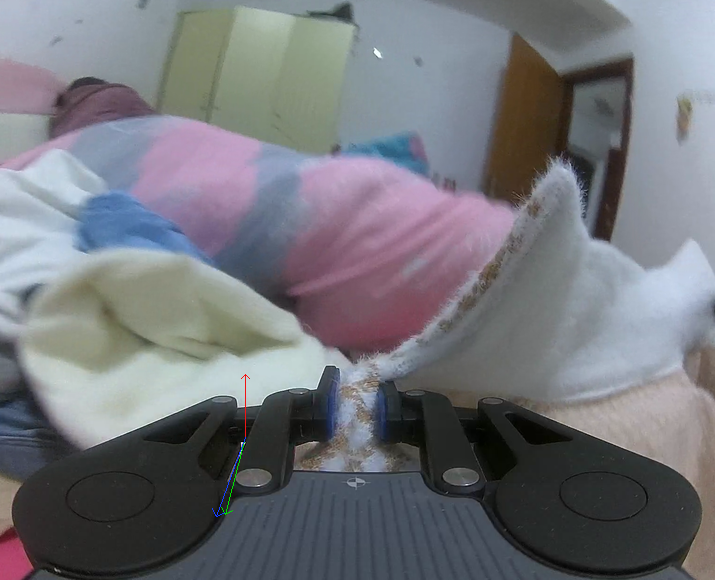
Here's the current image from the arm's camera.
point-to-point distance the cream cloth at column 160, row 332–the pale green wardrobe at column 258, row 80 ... 1.86 m
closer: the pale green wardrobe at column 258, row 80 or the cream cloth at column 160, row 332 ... the cream cloth
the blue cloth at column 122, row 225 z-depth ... 0.25 m
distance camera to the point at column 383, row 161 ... 0.48 m
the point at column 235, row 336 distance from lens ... 0.28 m
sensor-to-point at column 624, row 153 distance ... 1.54 m
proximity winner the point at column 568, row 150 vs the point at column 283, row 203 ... the point at column 283, row 203
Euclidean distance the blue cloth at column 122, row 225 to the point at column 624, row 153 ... 2.36 m
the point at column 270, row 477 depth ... 0.06 m
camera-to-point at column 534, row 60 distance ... 1.82 m
